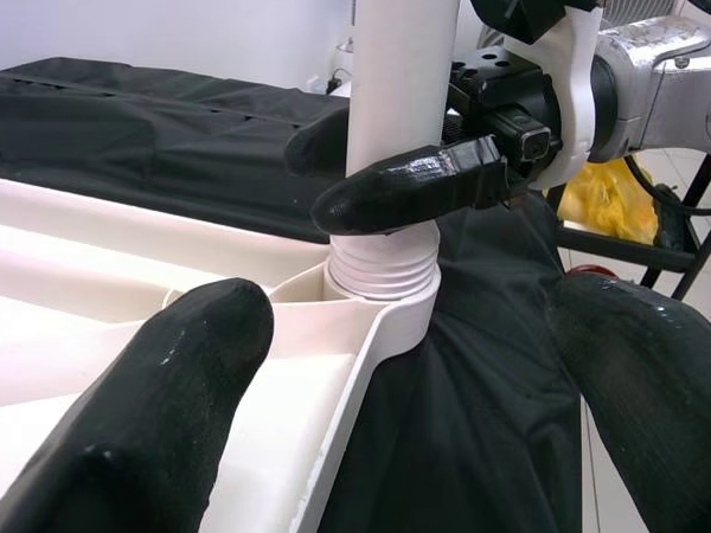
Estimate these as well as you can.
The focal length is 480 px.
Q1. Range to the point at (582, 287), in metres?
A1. 0.090 metres.

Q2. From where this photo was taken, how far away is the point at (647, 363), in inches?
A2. 2.8 inches.

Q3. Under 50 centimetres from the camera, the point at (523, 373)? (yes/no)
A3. Yes.

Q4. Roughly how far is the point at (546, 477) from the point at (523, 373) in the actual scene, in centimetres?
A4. 5.4 centimetres.

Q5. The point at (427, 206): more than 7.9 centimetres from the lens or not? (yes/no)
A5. Yes.

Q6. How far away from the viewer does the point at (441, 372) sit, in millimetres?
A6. 219 millimetres.

